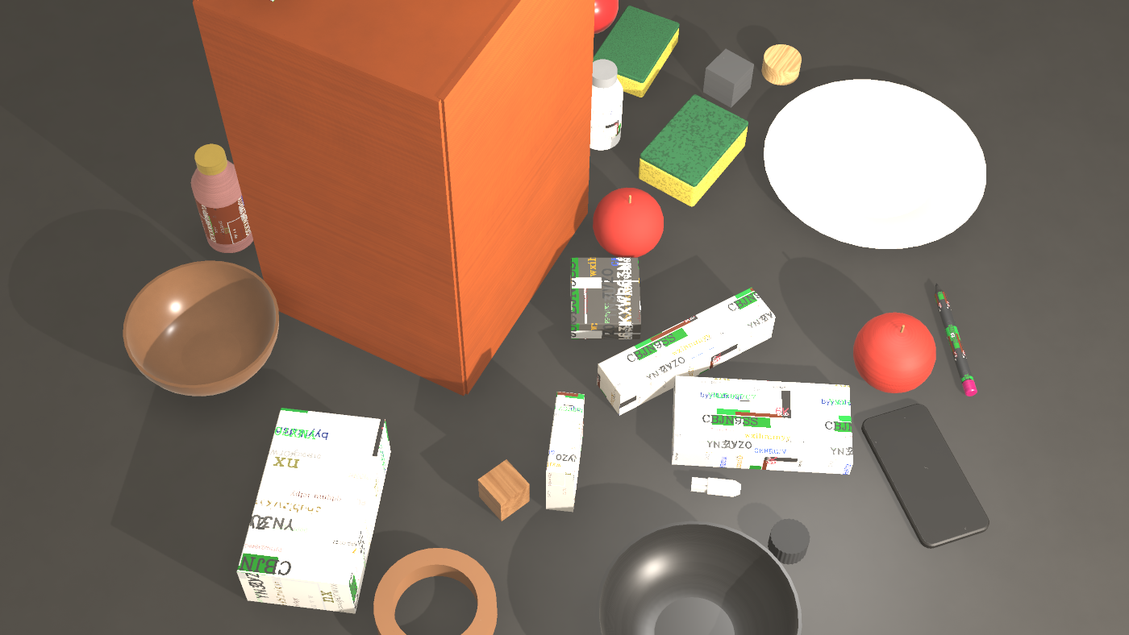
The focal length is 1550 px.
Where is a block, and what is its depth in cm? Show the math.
Pixel: (503, 490)
Edge pixels: (489, 471), (518, 508)
Size in the image = √((518 - 489)² + (508 - 471)²) = 47 px
True size ≈ 4.4 cm
Depth = focal length · true size / size in the image = 1550 · 4.4 / 47 = 145.1 cm
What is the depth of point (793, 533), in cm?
142.2
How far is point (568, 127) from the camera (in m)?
1.49
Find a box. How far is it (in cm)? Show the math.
Pixel: (762, 425)
Edge pixels: (672, 420), (851, 430)
Size in the image = √((851 - 672)² + (430 - 420)²) = 179 px
True size ≈ 17.1 cm
Depth = focal length · true size / size in the image = 1550 · 17.1 / 179 = 148.1 cm
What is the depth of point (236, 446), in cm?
149.4
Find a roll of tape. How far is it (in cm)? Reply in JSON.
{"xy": [431, 567], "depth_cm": 140.3}
